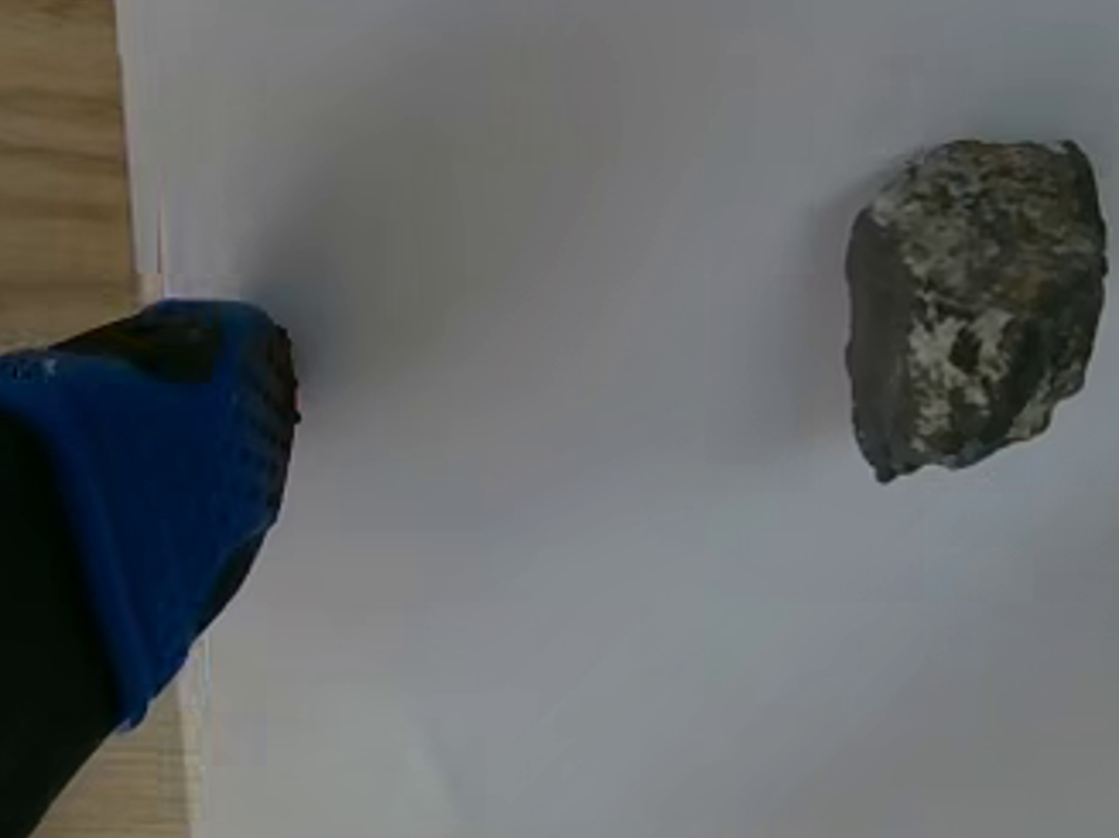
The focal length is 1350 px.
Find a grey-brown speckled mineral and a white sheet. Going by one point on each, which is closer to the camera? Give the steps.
Grey-brown speckled mineral: pixel (973, 261), depth ≈ 10.5 cm
White sheet: pixel (686, 788), depth ≈ 14.7 cm
Comparison: 10.5 < 14.7
Closer to the camera: grey-brown speckled mineral
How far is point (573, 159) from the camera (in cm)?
11.5
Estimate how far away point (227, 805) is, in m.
0.143
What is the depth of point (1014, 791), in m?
0.151
